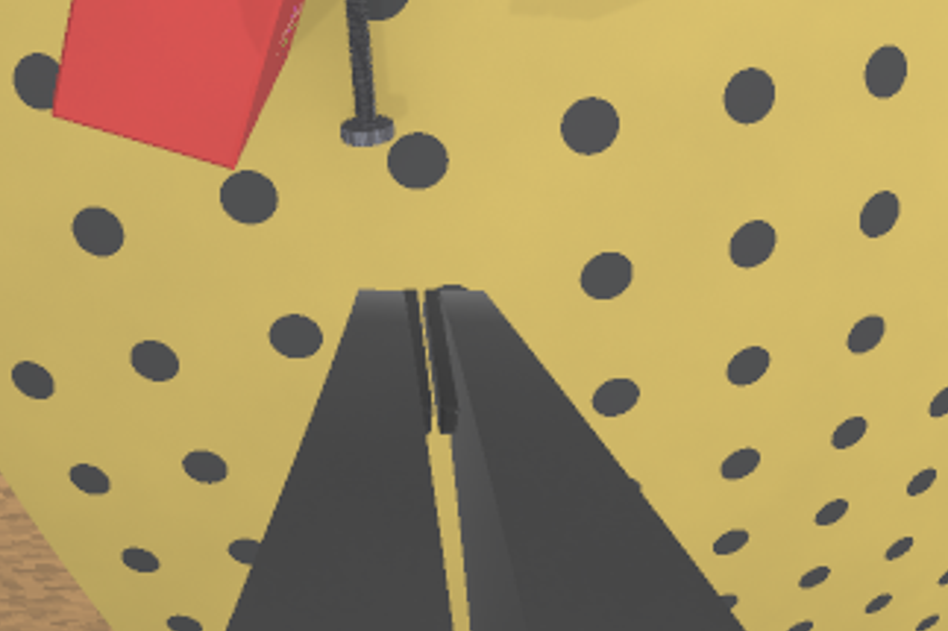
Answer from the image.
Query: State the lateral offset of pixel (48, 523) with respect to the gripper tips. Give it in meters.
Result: Left: 0.120 m
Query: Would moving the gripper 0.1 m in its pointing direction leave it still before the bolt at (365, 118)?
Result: No
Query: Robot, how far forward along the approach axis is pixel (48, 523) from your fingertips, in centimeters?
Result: Around 7.8 cm
